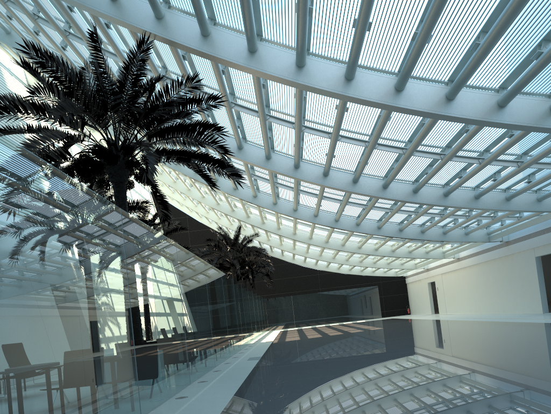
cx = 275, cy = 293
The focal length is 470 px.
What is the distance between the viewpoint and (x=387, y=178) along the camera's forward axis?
46.0ft

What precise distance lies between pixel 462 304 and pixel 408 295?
12.0 metres

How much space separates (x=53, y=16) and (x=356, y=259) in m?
24.5

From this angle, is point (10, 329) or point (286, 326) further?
point (286, 326)

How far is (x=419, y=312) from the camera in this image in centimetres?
3651

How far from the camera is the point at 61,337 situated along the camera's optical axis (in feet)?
13.3

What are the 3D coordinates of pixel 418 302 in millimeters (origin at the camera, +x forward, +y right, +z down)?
(36467, 11105, 596)

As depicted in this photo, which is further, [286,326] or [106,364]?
[286,326]

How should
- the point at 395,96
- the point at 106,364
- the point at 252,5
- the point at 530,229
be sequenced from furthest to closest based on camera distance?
the point at 530,229 → the point at 395,96 → the point at 252,5 → the point at 106,364

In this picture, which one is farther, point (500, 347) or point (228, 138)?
point (228, 138)

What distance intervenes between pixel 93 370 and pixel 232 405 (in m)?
2.17

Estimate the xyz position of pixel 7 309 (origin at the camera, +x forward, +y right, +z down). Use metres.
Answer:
(3.34, -1.91, 0.11)

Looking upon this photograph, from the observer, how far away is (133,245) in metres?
6.31

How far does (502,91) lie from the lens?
875cm

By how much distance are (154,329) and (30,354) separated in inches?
127

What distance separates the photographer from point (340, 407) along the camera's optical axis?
5338 mm

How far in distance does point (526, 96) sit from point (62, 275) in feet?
28.8

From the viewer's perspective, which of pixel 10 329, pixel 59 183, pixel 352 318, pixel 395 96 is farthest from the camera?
pixel 352 318

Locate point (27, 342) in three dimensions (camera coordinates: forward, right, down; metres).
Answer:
(3.54, -1.87, 0.36)

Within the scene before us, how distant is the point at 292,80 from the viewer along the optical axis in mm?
8844

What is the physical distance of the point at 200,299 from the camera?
1064cm

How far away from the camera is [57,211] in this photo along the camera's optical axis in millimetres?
4262

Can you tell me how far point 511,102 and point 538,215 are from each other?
10609 mm
